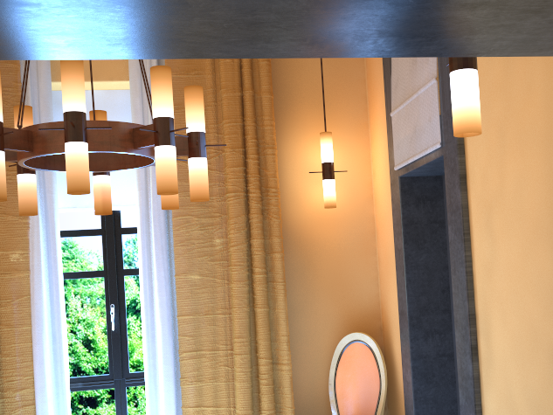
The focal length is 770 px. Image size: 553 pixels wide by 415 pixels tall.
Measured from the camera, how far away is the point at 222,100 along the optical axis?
543 centimetres

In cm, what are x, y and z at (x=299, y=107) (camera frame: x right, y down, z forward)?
(17, -72, 569)

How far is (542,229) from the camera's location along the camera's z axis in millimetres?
3017

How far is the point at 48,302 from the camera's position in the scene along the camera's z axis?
207 inches

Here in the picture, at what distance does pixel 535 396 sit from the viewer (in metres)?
3.12

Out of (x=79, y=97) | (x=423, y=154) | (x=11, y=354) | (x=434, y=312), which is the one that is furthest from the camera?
(x=11, y=354)

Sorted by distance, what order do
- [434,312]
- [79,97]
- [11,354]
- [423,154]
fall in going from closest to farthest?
[79,97]
[423,154]
[434,312]
[11,354]

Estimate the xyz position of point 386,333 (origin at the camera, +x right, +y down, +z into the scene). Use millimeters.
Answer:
(792, 906, 5499)

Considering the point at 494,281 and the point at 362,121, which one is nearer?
the point at 494,281

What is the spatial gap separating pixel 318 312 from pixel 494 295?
218 centimetres

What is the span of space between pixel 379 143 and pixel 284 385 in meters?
1.82

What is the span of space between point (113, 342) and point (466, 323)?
9.21 feet

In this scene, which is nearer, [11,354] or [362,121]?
[11,354]

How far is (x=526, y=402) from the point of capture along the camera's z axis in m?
3.22

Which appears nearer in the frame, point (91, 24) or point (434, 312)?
point (91, 24)

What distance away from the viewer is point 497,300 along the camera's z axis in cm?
349

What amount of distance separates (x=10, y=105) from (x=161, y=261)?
1415 millimetres

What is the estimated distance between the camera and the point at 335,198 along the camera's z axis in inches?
213

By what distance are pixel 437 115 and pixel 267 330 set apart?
6.63 feet

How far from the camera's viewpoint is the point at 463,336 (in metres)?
3.84

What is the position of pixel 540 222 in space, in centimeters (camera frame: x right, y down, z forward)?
(106, 6, 304)

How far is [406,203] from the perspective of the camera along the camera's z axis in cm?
488

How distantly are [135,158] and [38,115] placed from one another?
1828 mm
